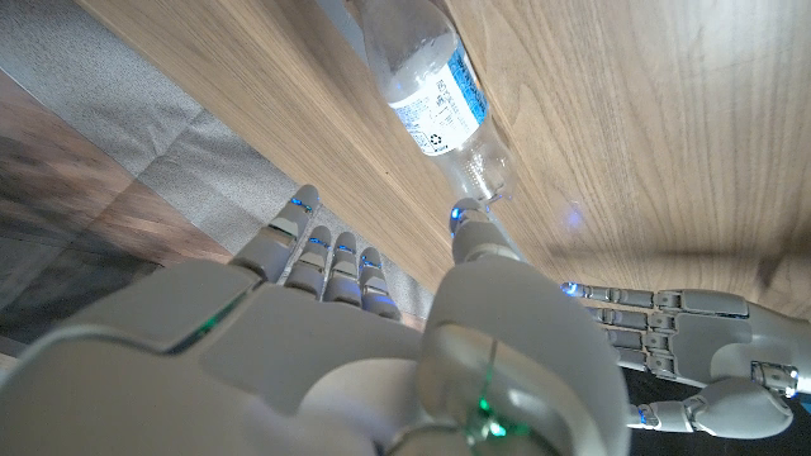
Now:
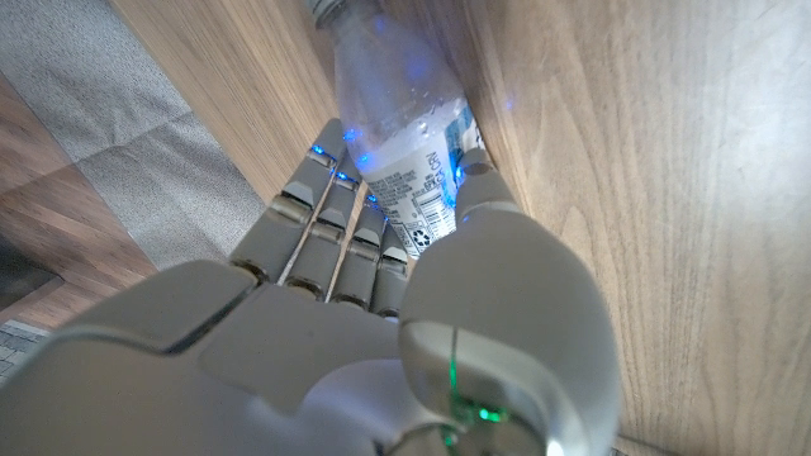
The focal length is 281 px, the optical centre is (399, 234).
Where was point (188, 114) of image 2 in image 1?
[200, 114]
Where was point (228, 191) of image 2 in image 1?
[252, 171]
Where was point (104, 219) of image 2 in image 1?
[172, 216]
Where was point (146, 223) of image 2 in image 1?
[201, 212]
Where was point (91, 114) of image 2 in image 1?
[133, 135]
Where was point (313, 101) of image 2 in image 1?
[313, 66]
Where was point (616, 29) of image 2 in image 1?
out of view
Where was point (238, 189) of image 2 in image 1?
[259, 167]
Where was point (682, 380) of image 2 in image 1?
[628, 192]
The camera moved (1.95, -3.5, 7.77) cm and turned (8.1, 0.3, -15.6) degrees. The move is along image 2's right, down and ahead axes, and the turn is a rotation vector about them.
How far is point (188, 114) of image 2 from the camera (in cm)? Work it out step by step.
In image 1: (200, 114)
Lens distortion: small, but non-square pixels can throw off triangulation
Depth by eye: about 34.8 cm
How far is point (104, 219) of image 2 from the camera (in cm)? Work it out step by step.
In image 1: (172, 216)
Lens distortion: small
Without the rotation = (172, 216) rotated by (-8.1, -0.3, 15.6) degrees = (181, 195)
Disparity in x = 181 - 104 = 77 px
Pixels from centre = 181 - 399 = -218 px
Depth = (focal length * move right - pixels from centre * move ahead) / disparity = (281 * 1.95 - (-218) * 7.77) / 77 = (547.95 - (-1693.86)) / 77 = 2241.81 / 77 = 29.1 cm
